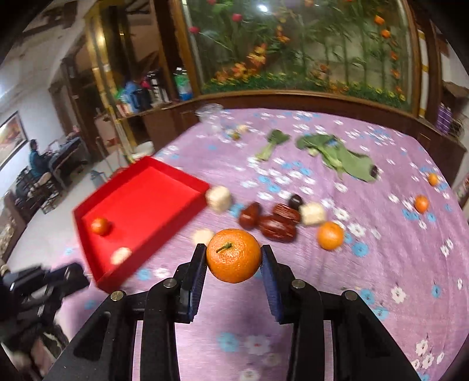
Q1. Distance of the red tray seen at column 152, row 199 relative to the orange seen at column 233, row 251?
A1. approx. 276 mm

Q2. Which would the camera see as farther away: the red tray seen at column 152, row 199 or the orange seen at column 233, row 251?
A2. the red tray

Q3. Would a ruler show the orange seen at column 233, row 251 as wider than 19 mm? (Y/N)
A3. Y

